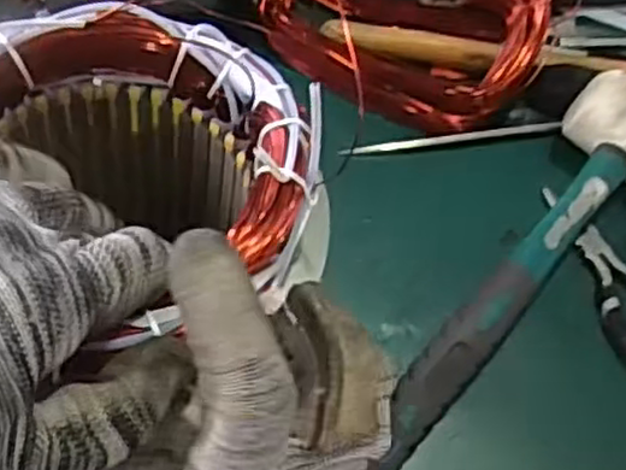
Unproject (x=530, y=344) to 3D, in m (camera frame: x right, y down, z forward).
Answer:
(0.111, 0.056, 0.445)

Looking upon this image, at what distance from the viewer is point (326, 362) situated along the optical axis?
0.21m

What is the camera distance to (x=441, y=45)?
52.4 cm

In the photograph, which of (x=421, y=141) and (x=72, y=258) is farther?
(x=421, y=141)

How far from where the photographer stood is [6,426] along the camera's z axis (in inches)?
7.55

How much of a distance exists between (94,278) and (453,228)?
305 mm

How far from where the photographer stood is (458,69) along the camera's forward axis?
0.54 meters

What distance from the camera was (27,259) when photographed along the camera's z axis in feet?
0.67

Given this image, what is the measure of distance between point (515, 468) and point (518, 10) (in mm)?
267

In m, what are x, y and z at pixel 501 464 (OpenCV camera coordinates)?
(0.090, 0.111, 0.416)

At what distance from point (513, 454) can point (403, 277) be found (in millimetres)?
108

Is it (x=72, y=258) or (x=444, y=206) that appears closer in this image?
(x=72, y=258)

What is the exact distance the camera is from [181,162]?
34.1 centimetres

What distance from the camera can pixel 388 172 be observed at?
508 mm

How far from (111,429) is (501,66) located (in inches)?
14.85

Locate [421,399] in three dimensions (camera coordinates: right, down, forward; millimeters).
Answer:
(50, 77, 399)

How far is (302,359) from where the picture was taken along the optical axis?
220 millimetres

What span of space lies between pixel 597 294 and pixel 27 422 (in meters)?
0.34

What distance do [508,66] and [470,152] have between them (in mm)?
57

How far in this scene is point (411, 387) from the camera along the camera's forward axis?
40.1 cm

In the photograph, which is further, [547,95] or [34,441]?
[547,95]
